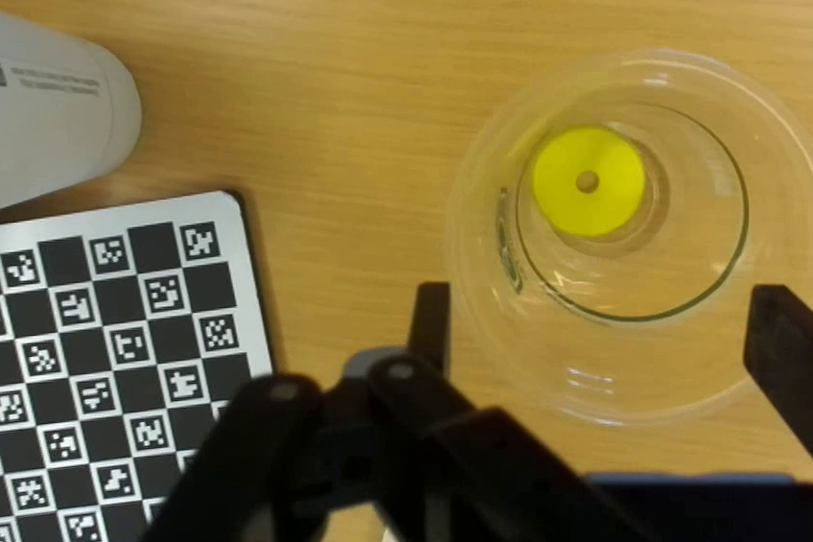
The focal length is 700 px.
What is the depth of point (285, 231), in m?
0.29
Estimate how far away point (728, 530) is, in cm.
8.7
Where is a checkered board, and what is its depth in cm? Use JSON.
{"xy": [62, 345], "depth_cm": 30.2}
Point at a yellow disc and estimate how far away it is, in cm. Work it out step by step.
Location: (587, 166)
Opposite edges: (532, 182), (645, 182)
Size in the image = 645 − 532 = 113 px
True size ≈ 3.1 cm
Depth = focal length × true size / size in the image = 700 × 3.1 / 113 = 19.2 cm
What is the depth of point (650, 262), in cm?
27.9
